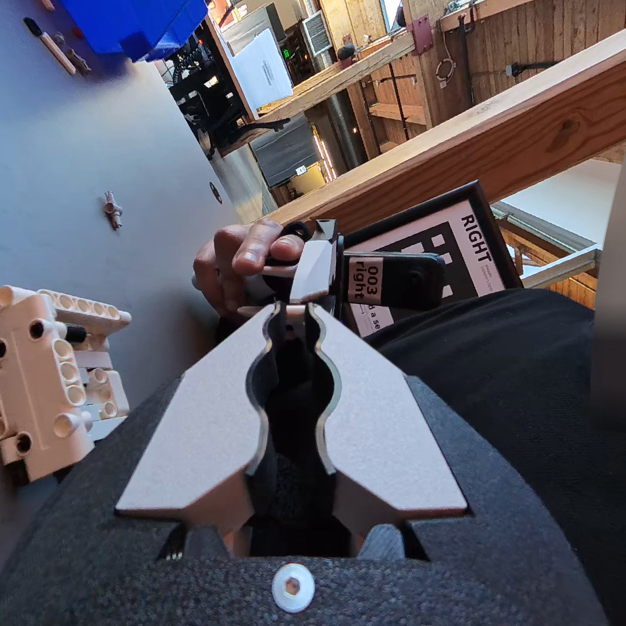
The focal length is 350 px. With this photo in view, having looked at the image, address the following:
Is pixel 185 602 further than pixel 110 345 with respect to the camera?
No

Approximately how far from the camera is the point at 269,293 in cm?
25.3

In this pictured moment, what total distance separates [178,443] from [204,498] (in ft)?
0.052

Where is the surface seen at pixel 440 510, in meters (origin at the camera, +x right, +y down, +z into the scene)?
(0.023, 0.037, 0.062)

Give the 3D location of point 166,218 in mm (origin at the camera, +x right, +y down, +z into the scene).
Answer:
(-134, -83, 320)

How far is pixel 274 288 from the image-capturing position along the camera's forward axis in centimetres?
24.6

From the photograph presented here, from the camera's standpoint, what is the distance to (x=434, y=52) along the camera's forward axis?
15.985 ft

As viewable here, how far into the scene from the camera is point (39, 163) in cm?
19.0

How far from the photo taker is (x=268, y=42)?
3516 mm

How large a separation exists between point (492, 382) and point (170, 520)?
29.2cm

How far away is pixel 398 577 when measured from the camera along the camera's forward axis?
48mm

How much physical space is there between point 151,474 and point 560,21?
15.376 ft

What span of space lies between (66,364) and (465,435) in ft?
0.389

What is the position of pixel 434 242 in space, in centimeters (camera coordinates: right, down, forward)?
(22.1, -12.5, 66.7)

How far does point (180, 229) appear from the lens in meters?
0.343

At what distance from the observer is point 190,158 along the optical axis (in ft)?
1.624

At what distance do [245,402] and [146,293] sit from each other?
0.181m

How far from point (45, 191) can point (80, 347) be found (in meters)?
0.094

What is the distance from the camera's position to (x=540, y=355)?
11.69 inches

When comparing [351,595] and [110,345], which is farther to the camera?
[110,345]
